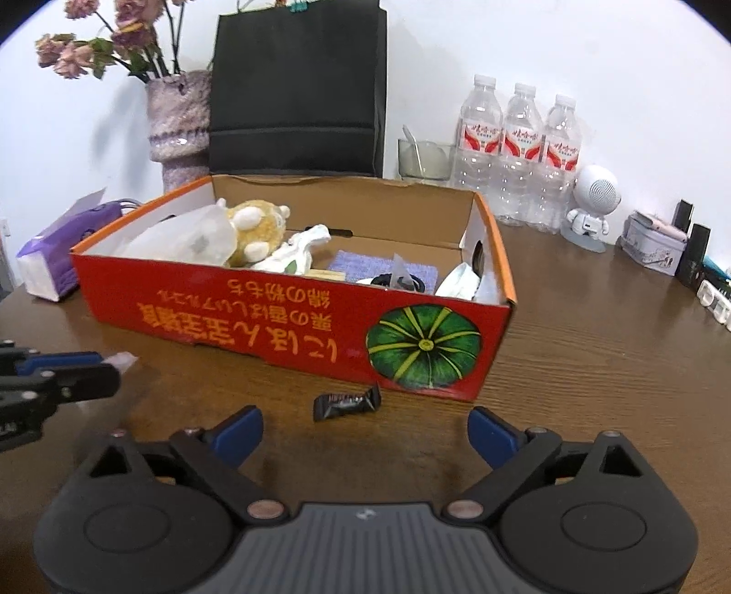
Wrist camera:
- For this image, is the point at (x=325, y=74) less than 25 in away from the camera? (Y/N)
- Y
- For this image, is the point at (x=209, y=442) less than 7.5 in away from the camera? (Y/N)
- Y
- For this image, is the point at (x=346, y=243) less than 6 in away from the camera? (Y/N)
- N
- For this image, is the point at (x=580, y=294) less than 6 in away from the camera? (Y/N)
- N
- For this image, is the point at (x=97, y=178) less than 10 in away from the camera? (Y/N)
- N
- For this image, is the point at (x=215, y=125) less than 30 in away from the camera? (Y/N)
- Y
